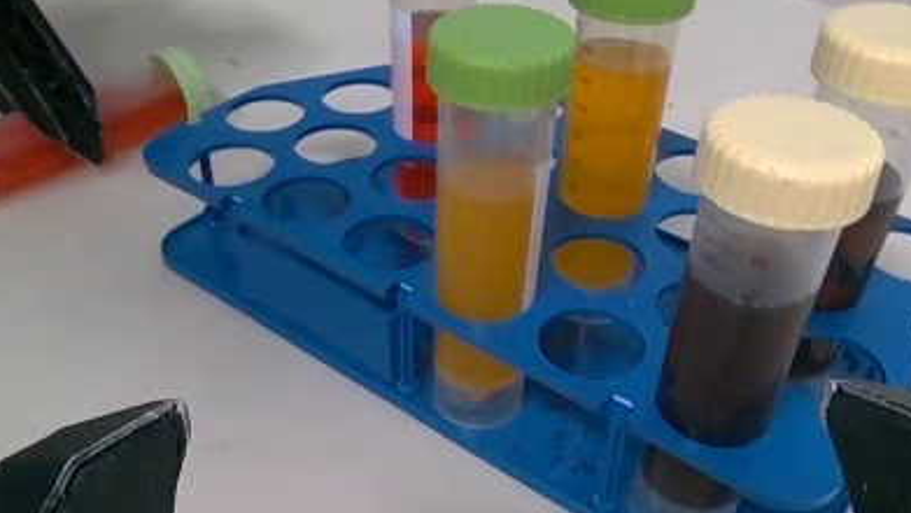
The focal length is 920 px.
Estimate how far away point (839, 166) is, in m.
0.163
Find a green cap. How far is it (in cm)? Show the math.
Pixel: (497, 59)
Endpoints: (429, 58), (571, 58)
Size in pixels = 571 − 429 = 142 px
True size ≈ 3.1 cm
Depth = focal length × true size / size in pixels = 920 × 3.1 / 142 = 20.1 cm
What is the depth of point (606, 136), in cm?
26.5
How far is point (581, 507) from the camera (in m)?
0.248
